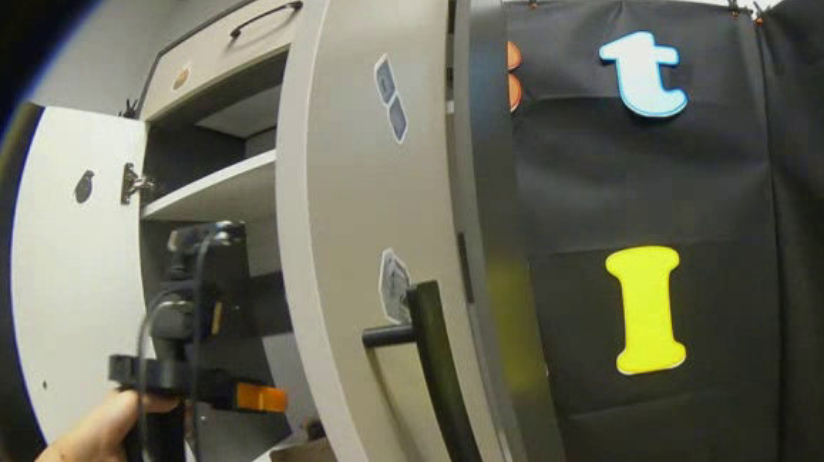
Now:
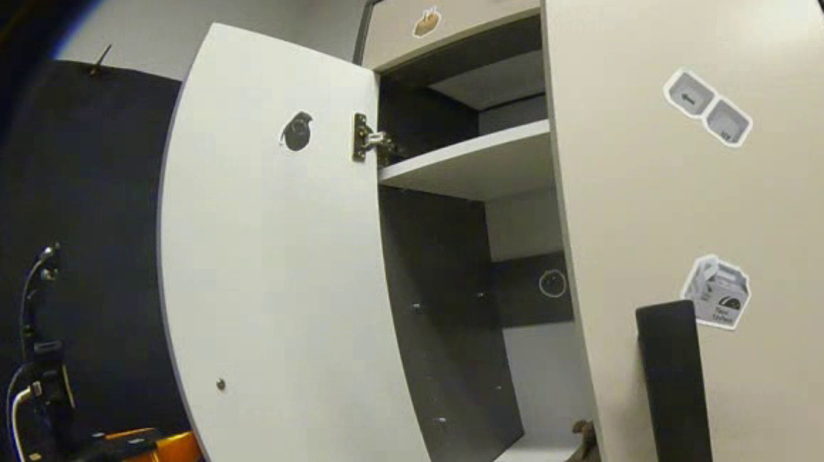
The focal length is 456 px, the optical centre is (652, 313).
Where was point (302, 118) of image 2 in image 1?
[87, 175]
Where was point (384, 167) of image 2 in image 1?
[146, 205]
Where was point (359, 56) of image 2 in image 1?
[139, 109]
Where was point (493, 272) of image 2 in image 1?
[249, 286]
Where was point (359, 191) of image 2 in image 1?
[126, 229]
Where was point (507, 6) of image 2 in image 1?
[227, 60]
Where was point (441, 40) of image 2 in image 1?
[185, 94]
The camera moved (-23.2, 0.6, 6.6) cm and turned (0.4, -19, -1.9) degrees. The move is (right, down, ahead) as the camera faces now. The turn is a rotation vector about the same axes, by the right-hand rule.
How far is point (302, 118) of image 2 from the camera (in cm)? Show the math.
In image 1: (87, 175)
Lens distortion: too large to triangulate
Estimated depth ~ 29.2 cm
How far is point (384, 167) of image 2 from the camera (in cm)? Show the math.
In image 1: (146, 205)
Lens distortion: too large to triangulate
Estimated depth ~ 42.9 cm
